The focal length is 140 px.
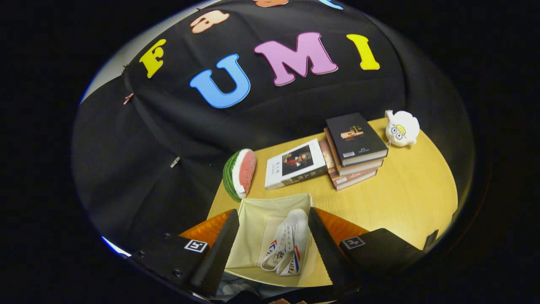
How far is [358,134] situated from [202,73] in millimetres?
876

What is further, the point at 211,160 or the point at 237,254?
the point at 211,160

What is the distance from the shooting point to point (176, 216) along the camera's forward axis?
0.737m

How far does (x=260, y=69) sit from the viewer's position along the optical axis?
1.905 ft

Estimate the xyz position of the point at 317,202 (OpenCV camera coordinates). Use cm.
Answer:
(15.3, 18.4, 45.3)

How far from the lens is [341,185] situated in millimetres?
433

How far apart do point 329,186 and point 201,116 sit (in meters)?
0.868

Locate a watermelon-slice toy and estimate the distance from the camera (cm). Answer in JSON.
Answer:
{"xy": [241, 173], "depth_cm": 60.3}

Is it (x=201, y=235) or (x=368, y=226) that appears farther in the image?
(x=368, y=226)

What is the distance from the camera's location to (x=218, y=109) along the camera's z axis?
0.768 metres

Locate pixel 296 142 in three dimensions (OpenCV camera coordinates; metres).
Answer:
(0.130, -0.098, 0.778)

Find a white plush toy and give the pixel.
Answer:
[402,128]

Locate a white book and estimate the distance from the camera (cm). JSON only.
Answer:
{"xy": [295, 164], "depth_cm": 55.5}

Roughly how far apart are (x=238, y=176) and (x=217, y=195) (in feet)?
0.802

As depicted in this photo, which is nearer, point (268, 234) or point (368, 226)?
point (368, 226)

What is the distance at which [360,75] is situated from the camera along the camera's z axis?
0.536 metres

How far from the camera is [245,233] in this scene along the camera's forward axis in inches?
13.56

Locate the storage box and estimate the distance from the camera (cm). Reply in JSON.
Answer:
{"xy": [257, 219], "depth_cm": 41.3}

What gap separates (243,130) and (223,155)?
291mm

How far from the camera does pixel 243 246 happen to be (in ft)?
1.046

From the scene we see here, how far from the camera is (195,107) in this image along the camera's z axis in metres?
0.753

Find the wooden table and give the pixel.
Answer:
[400,198]
